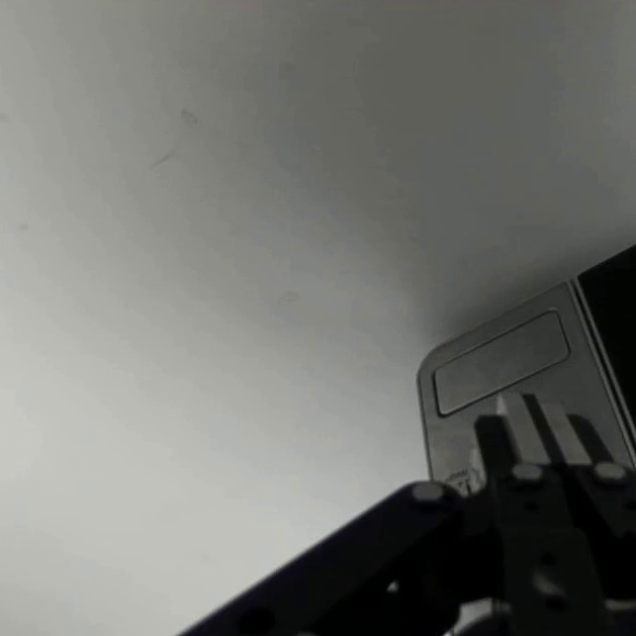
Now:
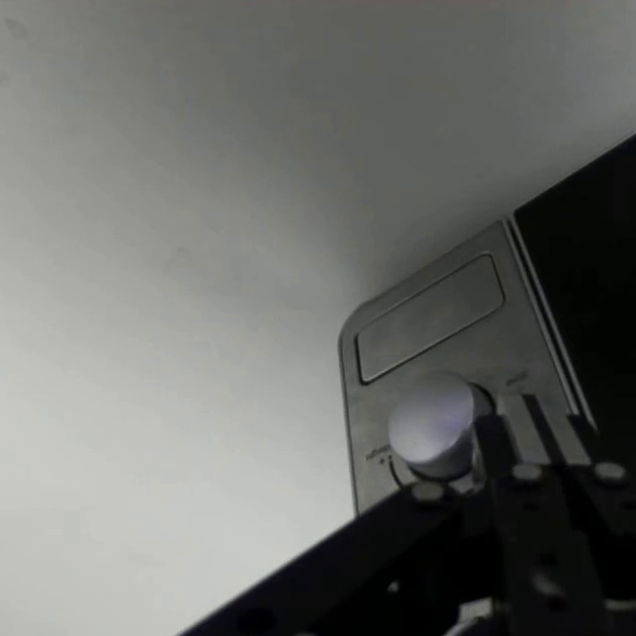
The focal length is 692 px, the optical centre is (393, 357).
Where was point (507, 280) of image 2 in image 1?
[571, 335]
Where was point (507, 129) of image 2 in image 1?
[576, 207]
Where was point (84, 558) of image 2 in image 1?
[156, 555]
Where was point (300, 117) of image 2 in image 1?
[406, 193]
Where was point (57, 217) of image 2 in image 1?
[192, 264]
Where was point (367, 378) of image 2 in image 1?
[444, 411]
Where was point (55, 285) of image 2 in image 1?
[179, 318]
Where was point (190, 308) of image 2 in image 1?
[289, 342]
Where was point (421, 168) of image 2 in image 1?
[500, 235]
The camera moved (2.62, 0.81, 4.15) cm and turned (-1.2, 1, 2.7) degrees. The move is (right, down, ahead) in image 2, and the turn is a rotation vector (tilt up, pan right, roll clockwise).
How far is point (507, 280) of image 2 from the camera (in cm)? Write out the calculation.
In image 1: (571, 335)
Lens distortion: small
Without the rotation = (571, 335) rotated by (1.2, -1, -2.7) degrees = (557, 313)
Parallax in x = 557 − 507 = 50 px
Pixels from centre = 557 − 393 = 164 px
Depth = (focal length × move right − pixels from centre × move ahead) ÷ parallax = (692 × 2.62 − 164 × 4.15) ÷ 50 = (1813.04 − 680.6) ÷ 50 = 1132.44 ÷ 50 = 22.6 cm
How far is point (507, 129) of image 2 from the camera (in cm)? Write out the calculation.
In image 1: (576, 207)
Lens distortion: small
Without the rotation = (576, 207) rotated by (1.2, -1, -2.7) degrees = (556, 184)
Parallax in y = 184 − 129 = 55 px
Pixels from centre = 184 − 357 = -173 px
Depth = (focal length × move down − pixels from centre × move ahead) ÷ parallax = (692 × 0.81 − (-173) × 4.15) ÷ 55 = (560.52 − (-717.95)) ÷ 55 = 1278.47 ÷ 55 = 23.2 cm
